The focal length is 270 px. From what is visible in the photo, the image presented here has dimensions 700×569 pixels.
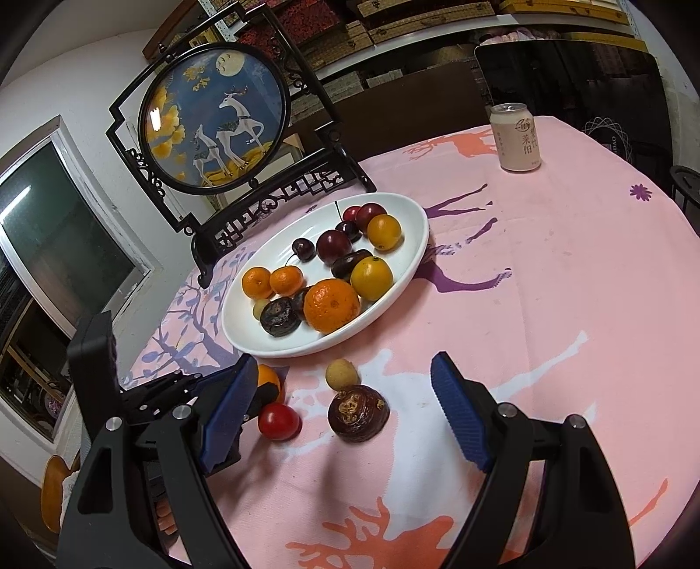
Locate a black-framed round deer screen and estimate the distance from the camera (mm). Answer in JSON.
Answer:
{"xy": [217, 127], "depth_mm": 391}

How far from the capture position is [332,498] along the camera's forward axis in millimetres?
136

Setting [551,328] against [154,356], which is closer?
[551,328]

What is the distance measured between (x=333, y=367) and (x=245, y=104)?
0.463m

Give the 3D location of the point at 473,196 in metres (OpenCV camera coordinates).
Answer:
(0.156, -0.110, 0.294)

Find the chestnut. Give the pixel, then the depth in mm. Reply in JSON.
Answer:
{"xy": [358, 412], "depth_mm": 159}

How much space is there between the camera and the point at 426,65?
2.630 ft

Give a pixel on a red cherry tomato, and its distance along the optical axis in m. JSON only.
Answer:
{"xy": [278, 421], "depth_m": 0.178}

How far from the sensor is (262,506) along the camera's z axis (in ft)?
0.475

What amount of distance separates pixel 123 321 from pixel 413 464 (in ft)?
4.547

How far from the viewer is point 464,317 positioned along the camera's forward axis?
0.191 meters

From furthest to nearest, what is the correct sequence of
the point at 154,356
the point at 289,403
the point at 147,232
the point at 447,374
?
the point at 147,232 → the point at 154,356 → the point at 289,403 → the point at 447,374

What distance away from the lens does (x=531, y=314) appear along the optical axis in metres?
0.161

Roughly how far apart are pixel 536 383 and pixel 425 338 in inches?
3.64

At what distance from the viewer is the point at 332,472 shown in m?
0.152

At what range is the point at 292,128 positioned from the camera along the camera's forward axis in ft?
3.585

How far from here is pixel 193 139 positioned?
0.391 metres

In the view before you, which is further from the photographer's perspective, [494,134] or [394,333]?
[494,134]

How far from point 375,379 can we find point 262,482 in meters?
0.125

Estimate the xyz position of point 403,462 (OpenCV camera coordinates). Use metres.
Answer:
(0.035, 0.109, 0.138)
